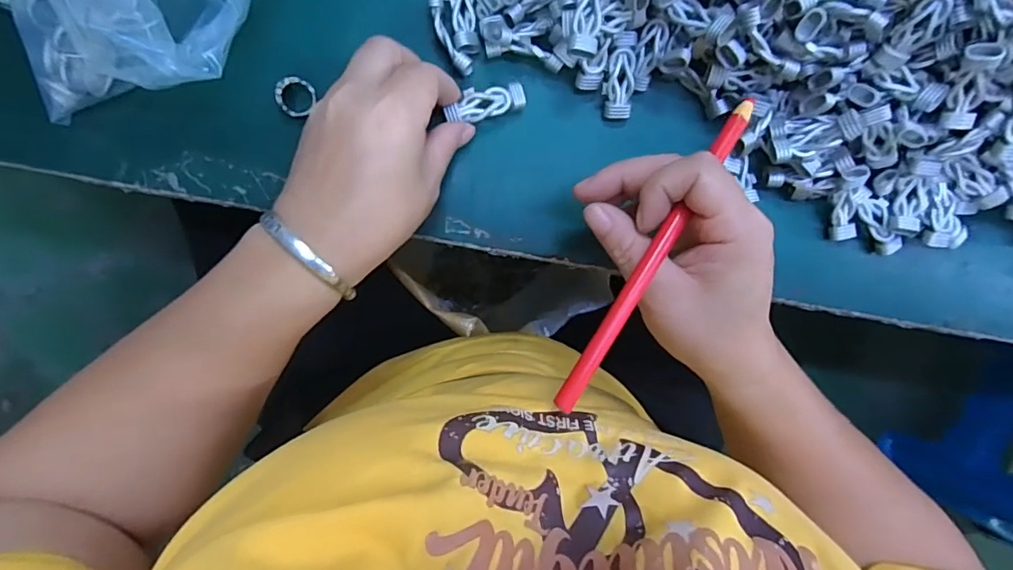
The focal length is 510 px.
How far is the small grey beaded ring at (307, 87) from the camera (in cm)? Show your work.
Opposite edges: (274, 96), (317, 96)
Actual span across the line of sight ≈ 2.4 cm
Span in pixels = 317 - 274 = 43 px
Distance = focal length * actual span / span in pixels = 510 * 2.4 / 43 = 28.5 cm
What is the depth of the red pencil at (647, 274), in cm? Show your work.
Opposite edges: (751, 99), (560, 409)
Actual span across the line of sight ≈ 16.5 cm
Span in pixels = sqrt((751 - 560)^2 + (409 - 99)^2) = 364 px
Distance = focal length * actual span / span in pixels = 510 * 16.5 / 364 = 23.1 cm
